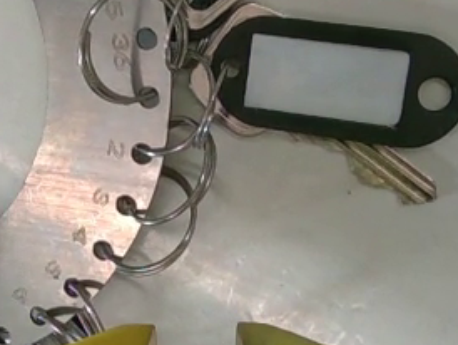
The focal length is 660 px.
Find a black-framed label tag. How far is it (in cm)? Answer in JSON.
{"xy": [396, 121], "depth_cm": 12.6}
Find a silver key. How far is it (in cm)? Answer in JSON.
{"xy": [378, 164], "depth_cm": 12.8}
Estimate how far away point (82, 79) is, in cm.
14.1
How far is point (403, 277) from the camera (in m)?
0.131
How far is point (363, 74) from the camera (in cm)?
12.6
